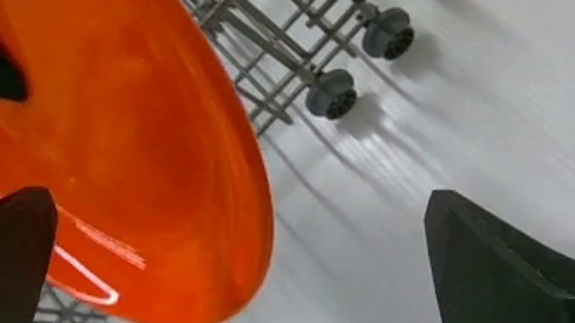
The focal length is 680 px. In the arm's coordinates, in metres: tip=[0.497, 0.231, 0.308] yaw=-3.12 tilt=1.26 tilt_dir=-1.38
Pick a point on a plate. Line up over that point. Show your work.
Plate: pixel (76, 69)
Going straight down, the gripper lands at: (237, 203)
Gap right in the picture: about -0.045 m
Gap up in the picture: about 0.038 m
Picture right, in the arm's axes = (cos(yaw), sin(yaw)) = (cos(-3.12), sin(-3.12)) = (-1.000, -0.022)
Picture up, in the arm's axes = (-sin(yaw), cos(yaw)) = (0.022, -1.000)
Move = gap right * picture right + gap up * picture up = -0.045 * (-1.000, -0.022) + 0.038 * (0.022, -1.000) = (0.046, -0.037) m
Target = tip + move = (0.497, 0.231) + (0.046, -0.037) = (0.543, 0.194) m
Distance to move = sqrt(0.046^2 + (-0.037)^2) = 0.059 m
Already lined up (within 0.02 m)? 0.059 >= 0.02, so no
